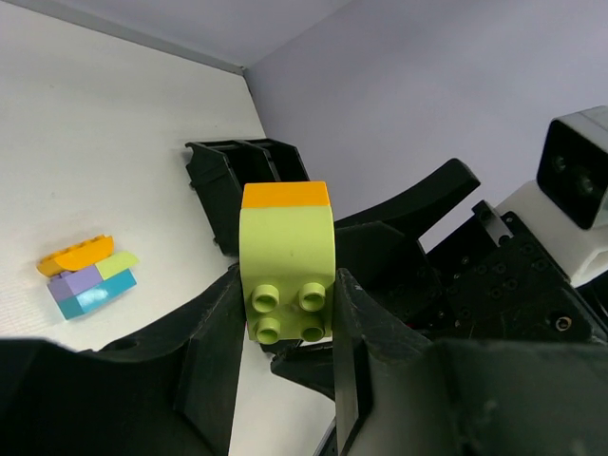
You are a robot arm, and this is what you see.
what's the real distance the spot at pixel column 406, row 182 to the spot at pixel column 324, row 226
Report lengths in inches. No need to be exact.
Around 26 inches, point to point.
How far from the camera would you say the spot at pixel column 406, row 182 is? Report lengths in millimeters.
I'd estimate 741 millimeters.
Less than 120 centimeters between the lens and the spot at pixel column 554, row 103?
yes
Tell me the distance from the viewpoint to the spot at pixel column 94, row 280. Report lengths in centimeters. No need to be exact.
Roughly 35 centimeters from the viewpoint.
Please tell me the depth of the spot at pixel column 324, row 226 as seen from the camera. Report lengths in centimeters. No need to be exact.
The spot at pixel column 324, row 226 sits about 12 centimeters away.
